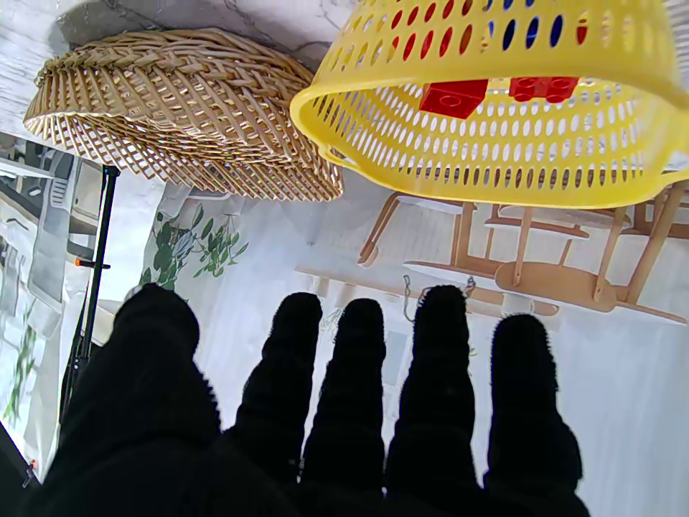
Q1. What's the distance to the wicker basket located at (x=182, y=108) from the camera position? Answer in centimetres. No need to be exact. Format: JSON
A1. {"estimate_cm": 24}

Q2. Which of the surface at (x=287, y=375) and the yellow basket located at (x=498, y=122) is the camera farther from? Format: JSON
A2. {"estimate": "yellow basket located at (x=498, y=122)"}

Q3. Range to the surface at (x=675, y=291)? Answer in centimetres. No need to be exact. Format: JSON
A3. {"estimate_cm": 59}

Q4. The surface at (x=356, y=161) is how far from the camera? Answer in centimetres. No need to be exact. Format: JSON
A4. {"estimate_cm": 25}

Q5. which one closer to camera, the surface at (x=297, y=99) or the surface at (x=491, y=301)? Format: JSON
A5. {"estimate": "surface at (x=297, y=99)"}

